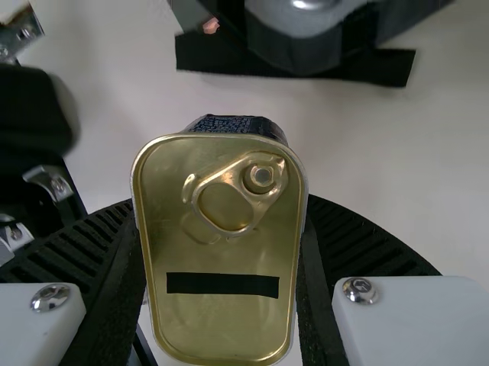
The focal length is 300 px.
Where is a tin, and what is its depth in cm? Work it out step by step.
Location: (221, 319)
Endpoints: (141, 240), (299, 240)
Span in the image = 299 - 141 = 158 px
True span ≈ 5.1 cm
Distance from the camera = focal length * true span / span in the image = 300 * 5.1 / 158 = 9.7 cm
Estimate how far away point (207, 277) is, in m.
0.100
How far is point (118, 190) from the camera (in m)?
0.273
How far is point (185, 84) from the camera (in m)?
0.258
